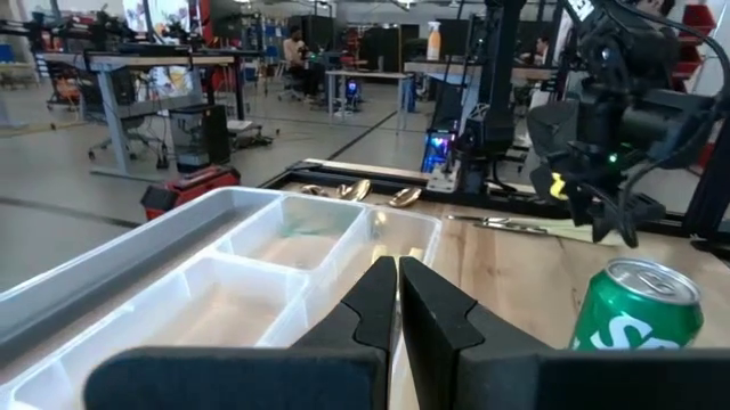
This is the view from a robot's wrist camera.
1. How much extra depth does pixel (289, 196) have over pixel (356, 297)?
(A) 0.91 m
(B) 0.11 m
(C) 0.45 m
(D) 0.22 m
C
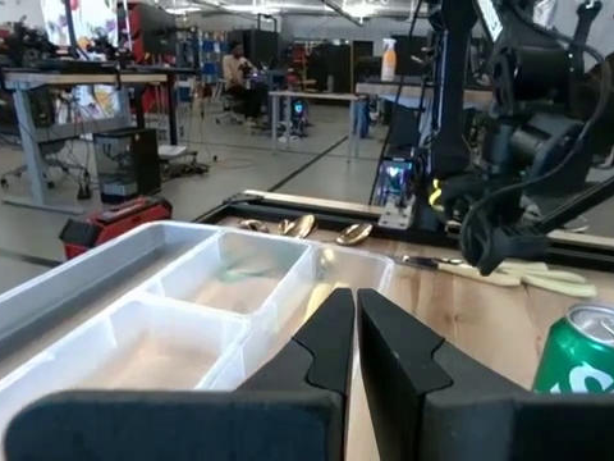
2. How much extra depth does pixel (293, 54) have over pixel (415, 436)?
(A) 5.04 m
(B) 10.10 m
(C) 1.26 m
(D) 2.52 m
A
